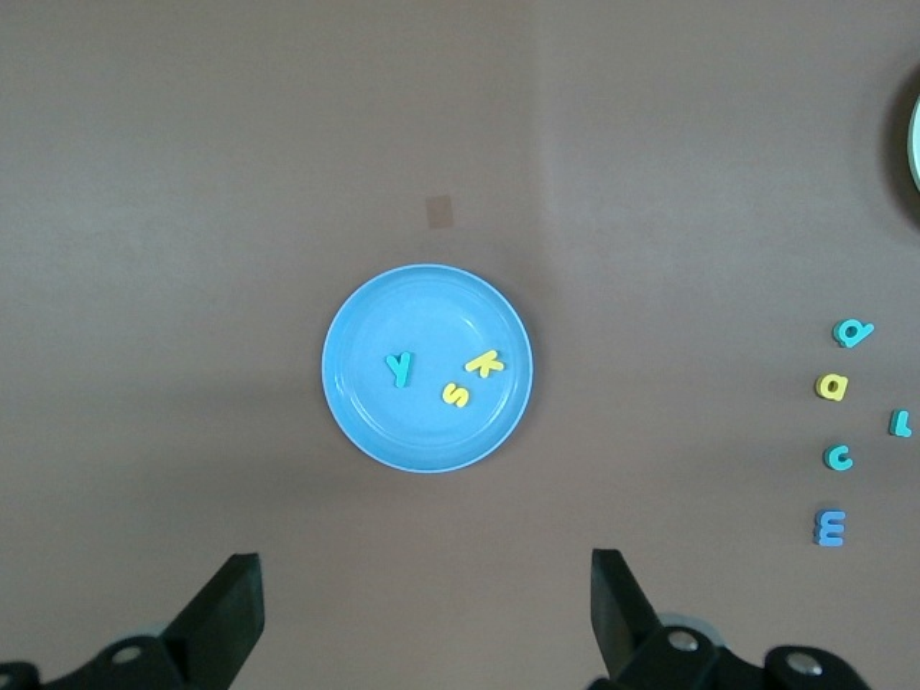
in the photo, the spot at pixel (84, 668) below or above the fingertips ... below
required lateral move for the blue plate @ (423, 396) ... left
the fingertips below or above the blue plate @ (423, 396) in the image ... below
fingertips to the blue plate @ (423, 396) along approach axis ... 377mm
